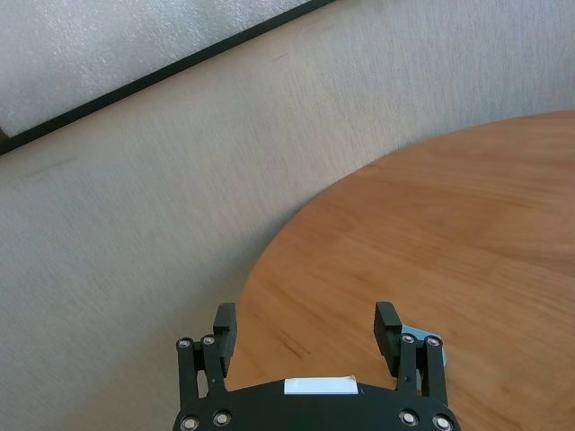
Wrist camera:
The photo places the point at (498, 278) at a depth of 304 mm.
The photo places the point at (69, 273) at a depth of 470 mm.
The photo places the point at (408, 250) at a depth of 376 mm.
The photo places the point at (444, 302) at a depth of 306 mm.
The photo places the point at (460, 360) at a depth of 259 mm.
